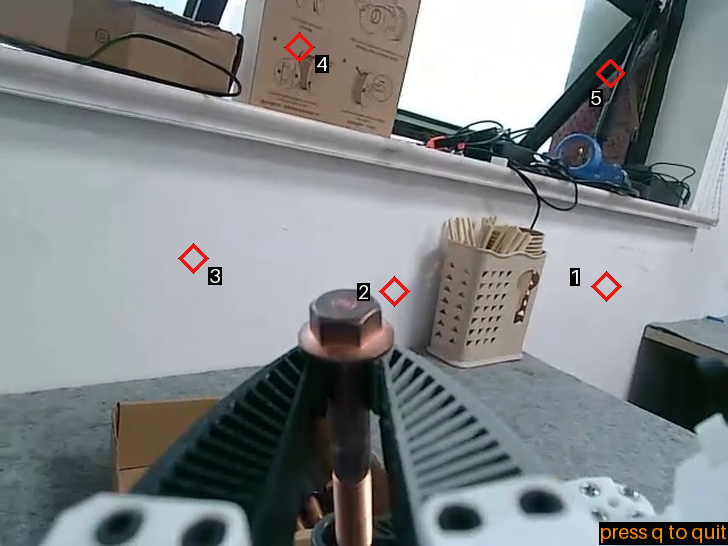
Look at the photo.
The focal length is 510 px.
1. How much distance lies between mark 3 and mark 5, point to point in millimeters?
1046 mm
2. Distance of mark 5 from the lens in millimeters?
1136 mm
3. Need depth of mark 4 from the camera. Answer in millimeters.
521 mm
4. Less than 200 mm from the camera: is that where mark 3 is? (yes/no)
no
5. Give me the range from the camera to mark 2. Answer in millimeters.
671 mm
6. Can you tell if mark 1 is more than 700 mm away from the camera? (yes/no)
yes
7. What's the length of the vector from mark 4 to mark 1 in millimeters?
691 mm
